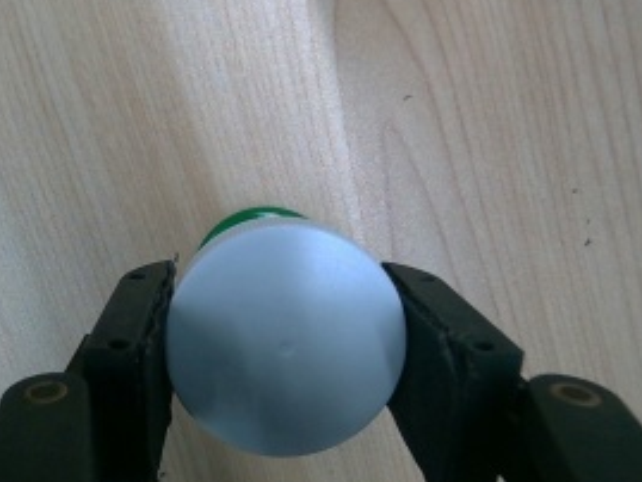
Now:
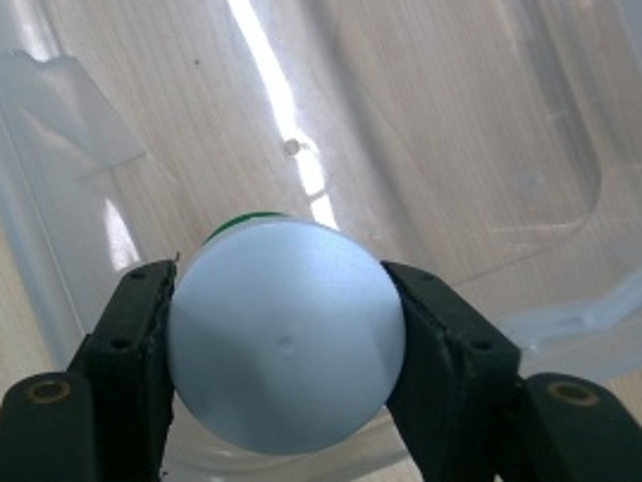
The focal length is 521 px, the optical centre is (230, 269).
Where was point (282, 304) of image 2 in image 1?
moved
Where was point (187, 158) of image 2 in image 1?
out of view
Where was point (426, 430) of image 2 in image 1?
on the gripper
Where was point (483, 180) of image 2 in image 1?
out of view
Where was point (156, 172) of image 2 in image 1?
out of view
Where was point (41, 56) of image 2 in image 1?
out of view
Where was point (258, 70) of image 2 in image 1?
out of view
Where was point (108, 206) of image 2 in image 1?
out of view
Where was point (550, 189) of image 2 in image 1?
out of view
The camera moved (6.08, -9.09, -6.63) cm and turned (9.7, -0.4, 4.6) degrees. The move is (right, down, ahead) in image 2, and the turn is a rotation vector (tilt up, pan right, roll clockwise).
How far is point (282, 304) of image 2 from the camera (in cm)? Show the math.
In image 1: it moved, so can't triangulate
Estimated depth ≈ 8.4 cm
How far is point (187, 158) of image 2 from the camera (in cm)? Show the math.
In image 1: out of view, so can't triangulate
Estimated depth ≈ 19.9 cm
